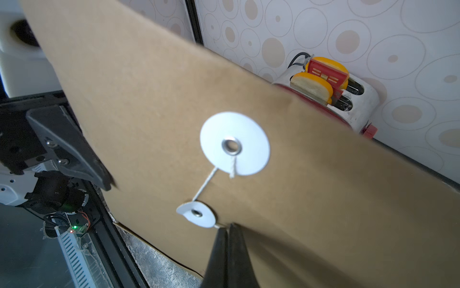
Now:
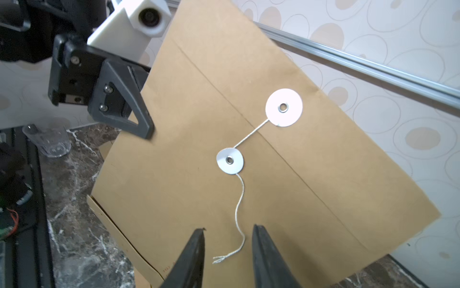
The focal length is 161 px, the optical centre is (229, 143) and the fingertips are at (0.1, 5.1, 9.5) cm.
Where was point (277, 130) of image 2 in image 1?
[238, 179]
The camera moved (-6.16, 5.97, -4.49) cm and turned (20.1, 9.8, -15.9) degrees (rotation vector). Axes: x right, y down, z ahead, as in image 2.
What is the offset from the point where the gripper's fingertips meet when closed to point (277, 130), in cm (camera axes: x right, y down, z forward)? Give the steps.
Same point in image 1: (238, 179)
Lens distortion: small
Without the rotation = (238, 179) rotated by (-20.1, -9.8, 15.9) degrees = (189, 244)
Parallax in y = 244 - 130 = 114 px
Pixels from centre = 244 - 143 = 101 px
Depth = (focal length · move down - pixels from centre · move ahead) / parallax = (161 · 5.97 - 101 · (-4.49)) / 114 = (961.17 - (-453.49)) / 114 = 1414.66 / 114 = 12.4 cm
Right of the camera = (x - centre x) · depth / focal length = (277 - 229) · 12.4 / 161 = 3.7 cm
Down from the camera = (y - centre y) · depth / focal length = (130 - 143) · 12.4 / 161 = -1.0 cm
From the fingertips = (right, down, depth) - fingertips = (3.7, -1.0, 12.4) - (0.1, 5.1, 9.5) = (3.6, -6.1, 2.9) cm
If I closed now, would that point be between the fingertips? no
